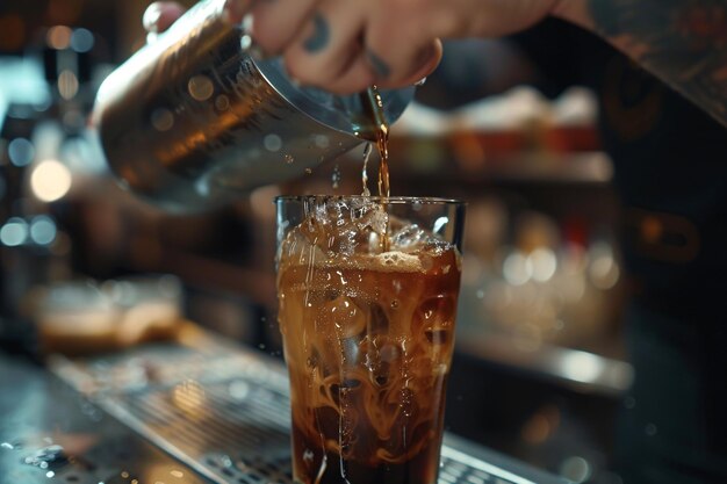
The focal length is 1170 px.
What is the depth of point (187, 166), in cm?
63.3
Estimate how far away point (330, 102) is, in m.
0.547
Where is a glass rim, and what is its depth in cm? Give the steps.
Pixel: (376, 200)
Edge pixels: (276, 197), (465, 202)
Span in pixels = sqrt((465 - 276)**2 + (202 - 197)**2) = 189 px
Actual span ~ 8.5 cm
Distance = focal length * actual span / span in pixels = 1170 * 8.5 / 189 = 52.6 cm
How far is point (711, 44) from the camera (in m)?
0.524
